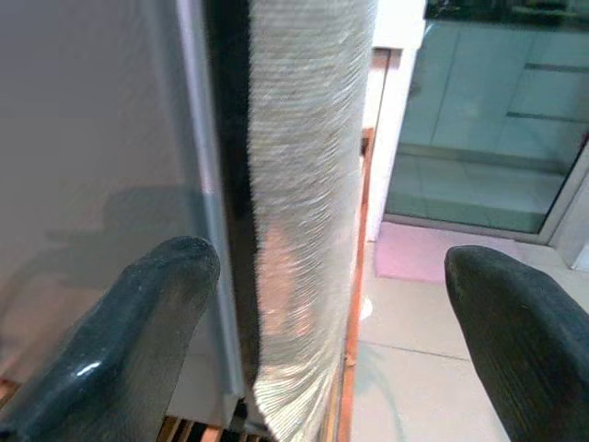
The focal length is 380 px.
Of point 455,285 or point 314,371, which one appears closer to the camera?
point 455,285

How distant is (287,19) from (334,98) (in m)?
0.03

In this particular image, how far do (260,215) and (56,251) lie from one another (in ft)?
0.33

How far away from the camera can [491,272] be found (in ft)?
0.27

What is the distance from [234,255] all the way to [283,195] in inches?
1.31

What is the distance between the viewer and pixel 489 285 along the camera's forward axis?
0.08 m

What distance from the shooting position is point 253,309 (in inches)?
6.27

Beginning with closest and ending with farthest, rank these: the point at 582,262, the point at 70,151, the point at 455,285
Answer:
the point at 455,285 → the point at 70,151 → the point at 582,262

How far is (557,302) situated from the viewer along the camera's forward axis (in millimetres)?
66

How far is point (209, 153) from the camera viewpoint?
11.8 cm

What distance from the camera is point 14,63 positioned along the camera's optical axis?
115mm

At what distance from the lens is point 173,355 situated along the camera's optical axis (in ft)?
0.25

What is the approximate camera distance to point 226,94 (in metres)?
0.11

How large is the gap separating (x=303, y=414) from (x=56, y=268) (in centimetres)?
14.4

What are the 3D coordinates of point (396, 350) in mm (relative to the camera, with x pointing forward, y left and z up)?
(1055, -289, -354)

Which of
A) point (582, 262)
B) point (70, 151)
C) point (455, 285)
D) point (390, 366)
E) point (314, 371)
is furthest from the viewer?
point (582, 262)

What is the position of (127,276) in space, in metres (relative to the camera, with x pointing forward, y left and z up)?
(0.072, 0.032, -0.010)

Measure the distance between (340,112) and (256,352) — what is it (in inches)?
4.67

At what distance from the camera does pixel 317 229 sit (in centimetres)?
13.9

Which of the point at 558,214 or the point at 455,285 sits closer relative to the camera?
the point at 455,285

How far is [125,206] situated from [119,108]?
0.127 feet

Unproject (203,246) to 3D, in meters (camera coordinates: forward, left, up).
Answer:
(0.100, 0.024, -0.006)
